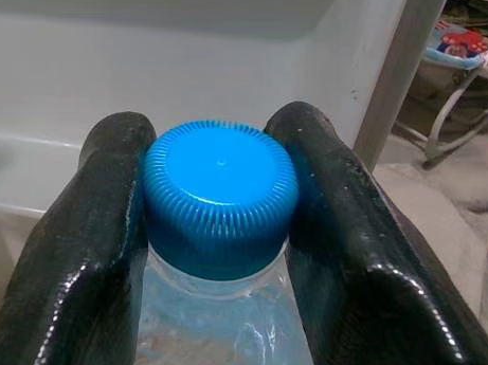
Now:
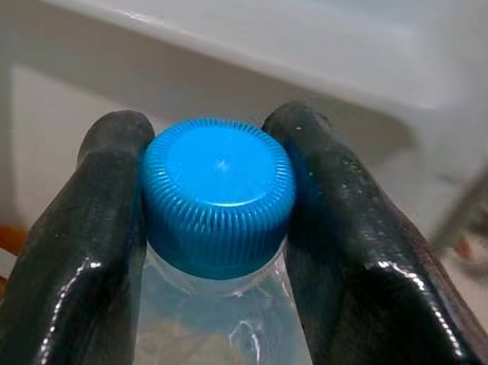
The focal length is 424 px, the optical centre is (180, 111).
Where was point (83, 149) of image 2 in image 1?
on the gripper
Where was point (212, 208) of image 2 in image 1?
moved
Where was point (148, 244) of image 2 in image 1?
on the gripper
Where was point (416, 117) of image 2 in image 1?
hidden
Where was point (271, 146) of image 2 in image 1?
on the gripper
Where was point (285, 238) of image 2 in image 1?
on the gripper
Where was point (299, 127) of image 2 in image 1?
on the gripper
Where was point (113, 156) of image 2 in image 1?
on the gripper
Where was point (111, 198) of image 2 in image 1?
on the gripper
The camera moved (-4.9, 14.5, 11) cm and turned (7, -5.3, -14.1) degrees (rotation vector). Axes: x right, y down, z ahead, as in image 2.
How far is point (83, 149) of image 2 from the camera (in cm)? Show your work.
Match in image 1: it moves with the camera, so can't triangulate
Depth ≈ 7.9 cm
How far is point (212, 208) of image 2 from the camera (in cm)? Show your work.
Match in image 1: it moved, so can't triangulate
Depth ≈ 7.0 cm
